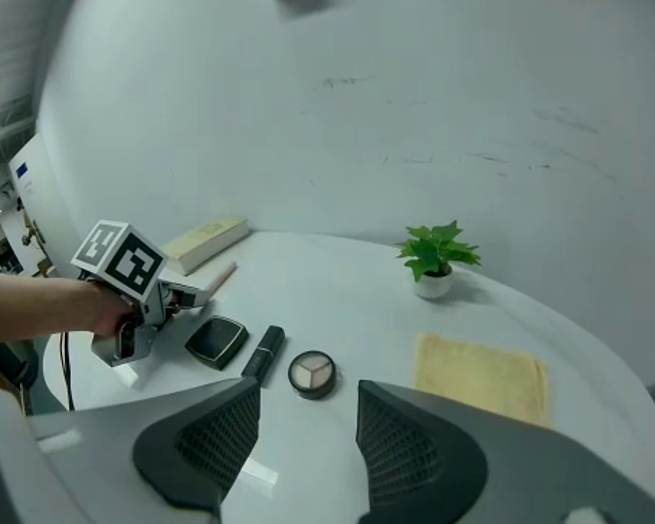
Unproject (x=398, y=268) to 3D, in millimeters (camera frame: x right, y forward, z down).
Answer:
(125, 380, 10)

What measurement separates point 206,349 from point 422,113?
0.492 meters

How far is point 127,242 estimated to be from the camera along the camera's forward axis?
0.183 meters

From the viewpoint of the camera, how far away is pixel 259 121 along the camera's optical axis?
43.2cm

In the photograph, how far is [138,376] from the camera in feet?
0.695

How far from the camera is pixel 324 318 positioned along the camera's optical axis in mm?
293

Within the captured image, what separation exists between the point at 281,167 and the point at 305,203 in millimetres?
100

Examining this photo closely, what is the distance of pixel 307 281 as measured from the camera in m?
0.372

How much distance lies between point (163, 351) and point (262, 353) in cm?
16.8

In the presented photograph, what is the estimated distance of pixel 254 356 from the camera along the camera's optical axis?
0.725 feet

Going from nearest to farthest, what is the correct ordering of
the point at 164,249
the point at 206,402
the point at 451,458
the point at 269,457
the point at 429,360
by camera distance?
the point at 451,458 < the point at 206,402 < the point at 269,457 < the point at 429,360 < the point at 164,249

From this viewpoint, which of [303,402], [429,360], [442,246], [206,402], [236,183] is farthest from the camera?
[236,183]

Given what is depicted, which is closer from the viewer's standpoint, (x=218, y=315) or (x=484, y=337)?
(x=484, y=337)

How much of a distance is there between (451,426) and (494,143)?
1.446ft

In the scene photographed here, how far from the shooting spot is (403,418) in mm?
59

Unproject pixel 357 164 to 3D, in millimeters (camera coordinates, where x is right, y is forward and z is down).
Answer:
(61, 418, -193)

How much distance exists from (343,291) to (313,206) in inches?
9.62

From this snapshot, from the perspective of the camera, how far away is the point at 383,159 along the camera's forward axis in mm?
394

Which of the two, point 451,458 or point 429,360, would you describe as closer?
point 451,458

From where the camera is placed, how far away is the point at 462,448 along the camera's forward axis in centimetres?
4.0

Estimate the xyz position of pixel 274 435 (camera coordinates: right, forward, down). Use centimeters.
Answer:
(-4.8, 16.4, 16.2)

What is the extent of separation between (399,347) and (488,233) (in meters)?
0.318

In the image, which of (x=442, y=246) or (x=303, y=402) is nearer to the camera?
(x=303, y=402)
